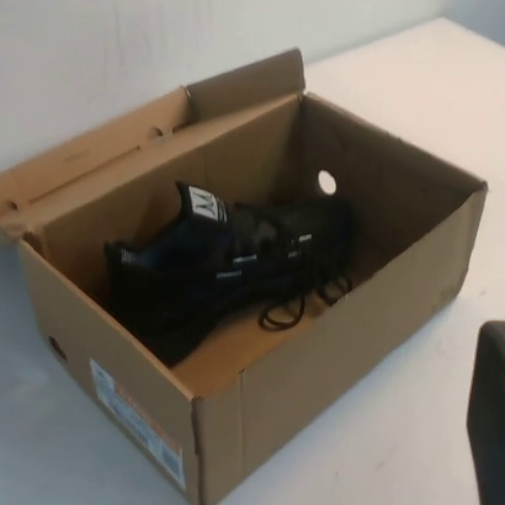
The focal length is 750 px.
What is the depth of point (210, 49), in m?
0.899
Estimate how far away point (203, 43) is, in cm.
88.9
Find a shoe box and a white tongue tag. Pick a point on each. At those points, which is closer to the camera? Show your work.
Shoe box: at (242, 134), depth: about 68.4 cm
White tongue tag: at (206, 206), depth: about 61.1 cm
Depths: 61.1 < 68.4
Closer: white tongue tag
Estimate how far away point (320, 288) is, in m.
0.689
